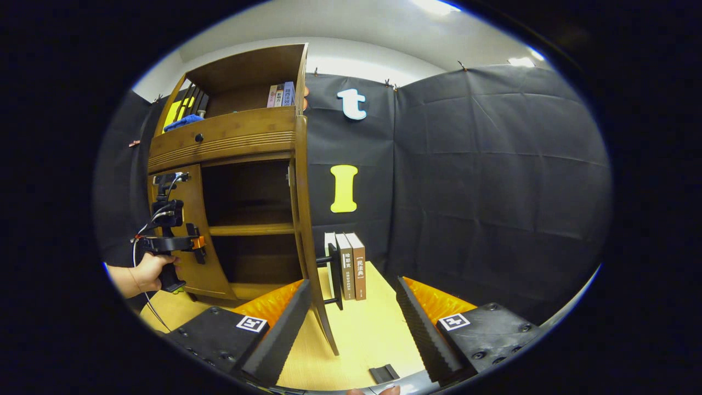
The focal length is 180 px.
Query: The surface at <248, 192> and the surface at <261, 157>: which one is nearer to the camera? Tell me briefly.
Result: Looks like the surface at <261, 157>.
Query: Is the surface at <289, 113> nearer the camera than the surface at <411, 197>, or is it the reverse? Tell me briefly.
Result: The closer one is the surface at <289, 113>.
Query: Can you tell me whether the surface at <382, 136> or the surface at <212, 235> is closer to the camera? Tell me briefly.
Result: It looks like the surface at <212, 235> is nearer.
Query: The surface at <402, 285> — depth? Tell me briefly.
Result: I'd estimate 0.126 m.
